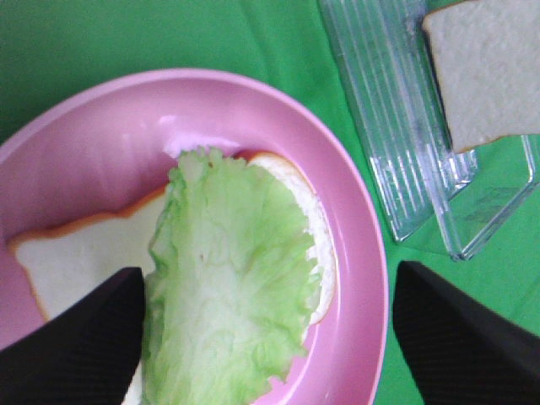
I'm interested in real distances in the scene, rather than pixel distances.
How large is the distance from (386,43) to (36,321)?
211mm

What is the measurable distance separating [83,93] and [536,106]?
0.927 feet

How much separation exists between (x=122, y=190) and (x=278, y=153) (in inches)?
3.08

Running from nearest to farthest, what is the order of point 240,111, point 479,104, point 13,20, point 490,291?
point 13,20, point 240,111, point 479,104, point 490,291

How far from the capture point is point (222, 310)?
171 millimetres

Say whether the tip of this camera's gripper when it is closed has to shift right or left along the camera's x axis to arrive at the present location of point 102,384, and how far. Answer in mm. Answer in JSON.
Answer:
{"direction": "left", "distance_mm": 36}

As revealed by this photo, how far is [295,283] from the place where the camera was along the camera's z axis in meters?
0.191

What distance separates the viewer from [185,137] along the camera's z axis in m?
0.187

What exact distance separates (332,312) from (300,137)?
0.102m

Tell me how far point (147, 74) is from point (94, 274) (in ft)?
0.242

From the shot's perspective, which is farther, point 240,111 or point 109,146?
point 240,111

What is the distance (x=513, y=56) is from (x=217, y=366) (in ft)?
0.887

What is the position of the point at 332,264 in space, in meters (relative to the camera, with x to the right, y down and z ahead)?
(0.034, 0.043, 0.222)

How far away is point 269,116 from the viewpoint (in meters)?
0.199

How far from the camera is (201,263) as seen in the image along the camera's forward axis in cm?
16.4

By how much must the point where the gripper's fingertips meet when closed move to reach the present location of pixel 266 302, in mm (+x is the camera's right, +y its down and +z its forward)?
(-1, 20, 63)

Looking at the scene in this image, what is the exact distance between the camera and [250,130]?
0.202m

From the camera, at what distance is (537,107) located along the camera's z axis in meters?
0.284

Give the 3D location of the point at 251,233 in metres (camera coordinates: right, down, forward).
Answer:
(-0.007, 0.021, 0.180)

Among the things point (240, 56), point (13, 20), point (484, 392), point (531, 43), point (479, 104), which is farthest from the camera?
point (479, 104)

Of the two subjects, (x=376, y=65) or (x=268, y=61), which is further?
(x=376, y=65)

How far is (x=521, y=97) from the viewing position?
0.945ft

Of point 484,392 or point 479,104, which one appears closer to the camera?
point 484,392

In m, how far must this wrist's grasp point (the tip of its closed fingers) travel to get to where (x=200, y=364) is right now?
0.063

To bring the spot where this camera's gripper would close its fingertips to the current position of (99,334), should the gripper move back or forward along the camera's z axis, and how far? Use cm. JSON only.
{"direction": "back", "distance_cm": 3.1}

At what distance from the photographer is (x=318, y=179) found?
22.4 cm

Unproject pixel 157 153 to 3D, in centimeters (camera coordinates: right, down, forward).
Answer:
(-4.8, -1.3, 18.1)
